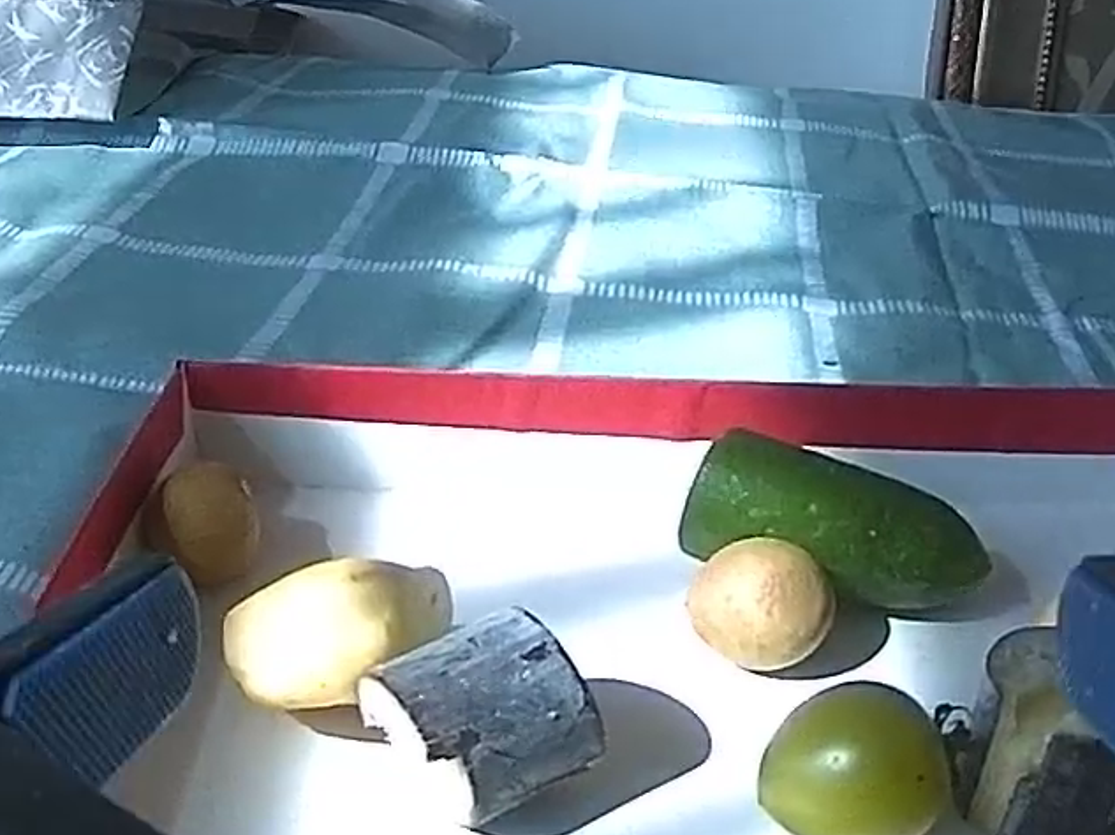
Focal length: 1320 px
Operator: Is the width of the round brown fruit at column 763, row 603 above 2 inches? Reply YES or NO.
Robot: NO.
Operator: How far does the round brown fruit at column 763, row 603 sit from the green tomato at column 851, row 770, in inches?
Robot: 2.2
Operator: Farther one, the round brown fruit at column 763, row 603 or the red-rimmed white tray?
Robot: red-rimmed white tray
